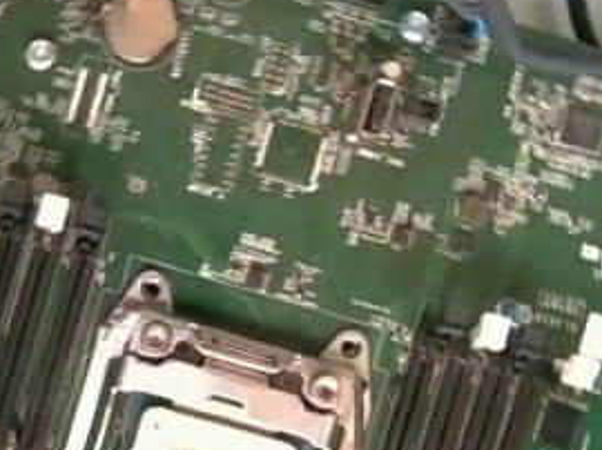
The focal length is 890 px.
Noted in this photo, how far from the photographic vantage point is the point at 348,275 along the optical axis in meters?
0.243

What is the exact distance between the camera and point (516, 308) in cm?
24.5

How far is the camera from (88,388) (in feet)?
0.755

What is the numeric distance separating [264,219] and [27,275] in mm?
65

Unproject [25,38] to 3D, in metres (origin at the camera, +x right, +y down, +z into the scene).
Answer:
(-0.074, -0.050, 0.231)

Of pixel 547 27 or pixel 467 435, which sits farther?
pixel 547 27

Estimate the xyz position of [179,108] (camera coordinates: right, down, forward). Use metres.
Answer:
(-0.033, -0.031, 0.237)

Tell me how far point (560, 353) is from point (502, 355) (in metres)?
0.022

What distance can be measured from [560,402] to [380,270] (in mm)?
55

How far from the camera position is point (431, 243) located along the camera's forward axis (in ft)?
0.810

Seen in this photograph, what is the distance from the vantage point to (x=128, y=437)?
0.229 meters

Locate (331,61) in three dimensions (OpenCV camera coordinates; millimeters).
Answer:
(7, -44, 243)

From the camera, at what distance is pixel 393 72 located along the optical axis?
234 mm

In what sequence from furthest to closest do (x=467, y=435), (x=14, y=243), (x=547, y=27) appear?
(x=547, y=27), (x=467, y=435), (x=14, y=243)

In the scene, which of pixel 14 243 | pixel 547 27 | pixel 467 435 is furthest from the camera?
pixel 547 27

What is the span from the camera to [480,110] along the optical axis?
0.819ft

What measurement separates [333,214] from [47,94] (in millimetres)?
83

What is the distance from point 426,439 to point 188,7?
0.132 m

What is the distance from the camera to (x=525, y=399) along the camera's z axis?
9.57 inches

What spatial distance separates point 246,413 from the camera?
0.231m

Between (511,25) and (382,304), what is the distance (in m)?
0.078

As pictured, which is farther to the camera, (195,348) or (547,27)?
(547,27)
